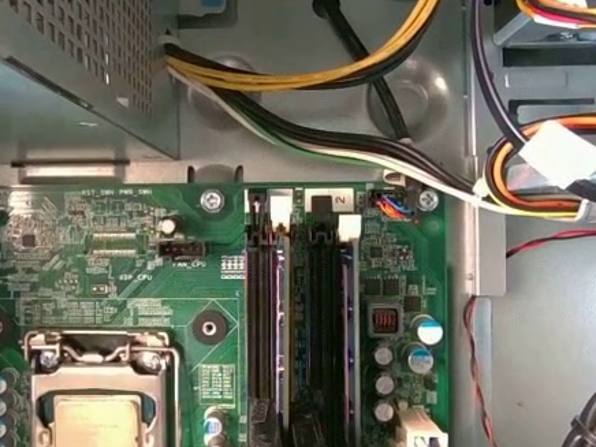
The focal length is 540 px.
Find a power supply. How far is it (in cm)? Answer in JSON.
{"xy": [4, 0], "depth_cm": 7.2}
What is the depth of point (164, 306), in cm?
18.6
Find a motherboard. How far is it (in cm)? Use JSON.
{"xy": [88, 246], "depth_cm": 18.9}
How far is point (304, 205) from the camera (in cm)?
17.6
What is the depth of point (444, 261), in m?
0.182
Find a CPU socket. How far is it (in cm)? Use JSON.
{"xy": [99, 424], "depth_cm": 18.1}
